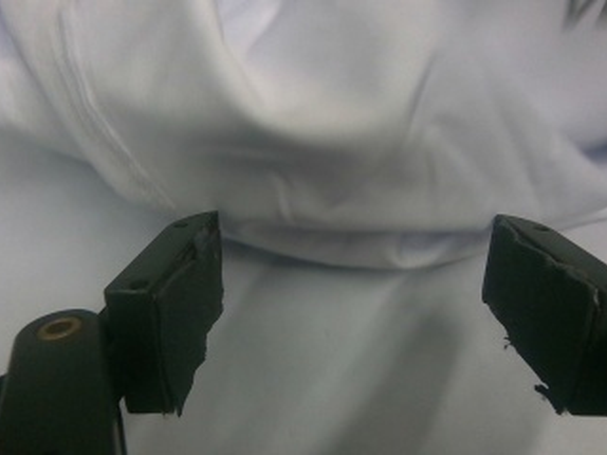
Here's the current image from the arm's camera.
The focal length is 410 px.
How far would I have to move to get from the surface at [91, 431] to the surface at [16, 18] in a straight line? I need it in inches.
3.4 in
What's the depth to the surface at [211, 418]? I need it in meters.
0.098 m
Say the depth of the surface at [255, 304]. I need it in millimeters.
112 mm
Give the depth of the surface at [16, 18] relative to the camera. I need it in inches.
3.4 in
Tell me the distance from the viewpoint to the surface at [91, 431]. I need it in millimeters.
46 mm
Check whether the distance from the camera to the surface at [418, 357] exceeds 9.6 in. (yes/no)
no
